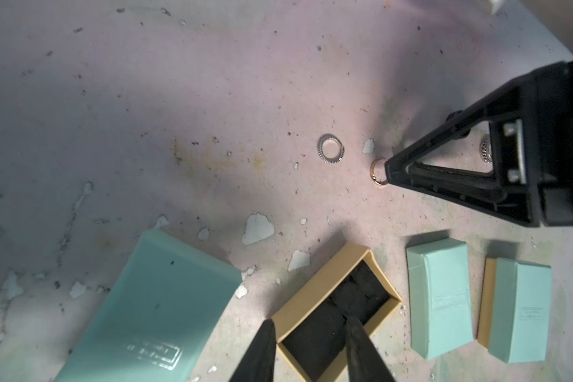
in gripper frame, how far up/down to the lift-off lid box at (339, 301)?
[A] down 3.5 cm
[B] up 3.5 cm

A

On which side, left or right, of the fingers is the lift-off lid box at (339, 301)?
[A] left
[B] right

B

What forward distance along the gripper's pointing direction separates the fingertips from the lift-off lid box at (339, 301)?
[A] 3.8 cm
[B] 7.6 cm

A

